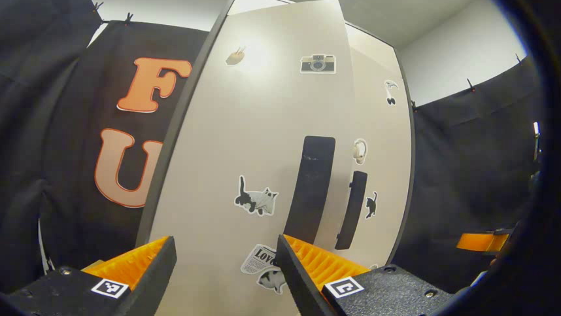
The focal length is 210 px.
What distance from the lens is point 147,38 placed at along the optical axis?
67.9 centimetres

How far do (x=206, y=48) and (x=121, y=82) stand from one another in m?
0.602

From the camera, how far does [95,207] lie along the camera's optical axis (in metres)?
0.554

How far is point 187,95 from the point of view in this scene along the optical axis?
0.950 feet

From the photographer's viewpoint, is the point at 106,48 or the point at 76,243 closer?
the point at 76,243

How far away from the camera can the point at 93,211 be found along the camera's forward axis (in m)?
0.550

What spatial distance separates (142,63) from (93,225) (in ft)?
2.699

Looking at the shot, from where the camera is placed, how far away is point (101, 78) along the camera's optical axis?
569 mm

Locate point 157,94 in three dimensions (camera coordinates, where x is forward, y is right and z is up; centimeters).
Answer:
(67.9, -47.5, 28.1)

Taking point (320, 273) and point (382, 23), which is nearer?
point (320, 273)

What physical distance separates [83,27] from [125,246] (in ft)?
3.732

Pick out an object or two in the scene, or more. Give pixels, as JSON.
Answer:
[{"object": "cabinet", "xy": [373, 95]}]

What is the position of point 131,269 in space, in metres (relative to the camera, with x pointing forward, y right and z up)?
(0.077, -0.074, -0.074)

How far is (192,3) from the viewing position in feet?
3.872

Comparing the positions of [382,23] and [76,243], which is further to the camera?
[382,23]

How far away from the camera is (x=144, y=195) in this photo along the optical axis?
645 mm

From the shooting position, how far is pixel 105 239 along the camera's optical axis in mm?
571

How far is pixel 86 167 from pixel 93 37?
72.9 centimetres
